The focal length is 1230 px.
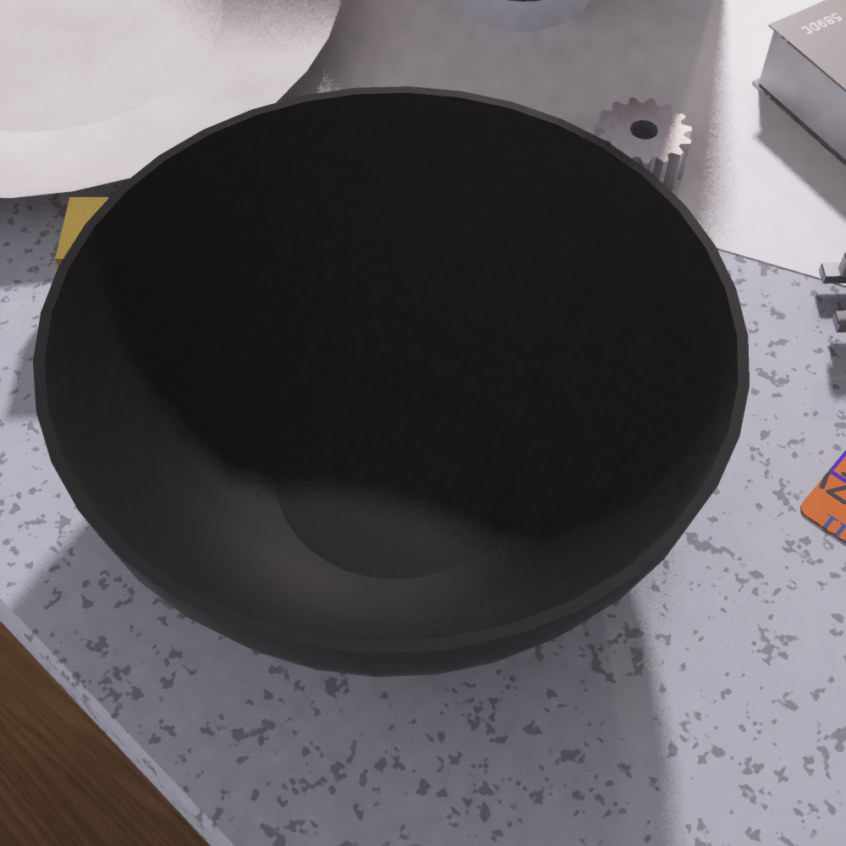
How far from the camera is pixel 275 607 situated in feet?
1.152

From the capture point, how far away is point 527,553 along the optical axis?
37.2 centimetres

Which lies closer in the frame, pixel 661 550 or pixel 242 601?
pixel 661 550

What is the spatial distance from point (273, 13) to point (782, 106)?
0.211m

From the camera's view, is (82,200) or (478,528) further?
(82,200)

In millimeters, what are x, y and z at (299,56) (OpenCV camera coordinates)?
(-48, -143, 482)

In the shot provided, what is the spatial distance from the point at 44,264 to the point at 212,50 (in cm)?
12.3

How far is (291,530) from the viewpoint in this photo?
0.380 metres

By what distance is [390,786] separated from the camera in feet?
1.115

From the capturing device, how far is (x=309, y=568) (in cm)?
37.1

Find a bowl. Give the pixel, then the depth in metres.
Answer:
(392, 377), 0.414 metres

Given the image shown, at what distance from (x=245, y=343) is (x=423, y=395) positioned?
0.061m

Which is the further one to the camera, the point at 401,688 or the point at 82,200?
the point at 82,200

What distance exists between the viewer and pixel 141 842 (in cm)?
116.2

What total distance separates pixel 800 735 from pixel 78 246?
0.246 metres

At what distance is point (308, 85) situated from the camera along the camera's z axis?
50.1 cm

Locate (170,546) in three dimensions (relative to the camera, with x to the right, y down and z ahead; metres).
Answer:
(-0.071, 0.035, 0.346)

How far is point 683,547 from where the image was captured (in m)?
0.383
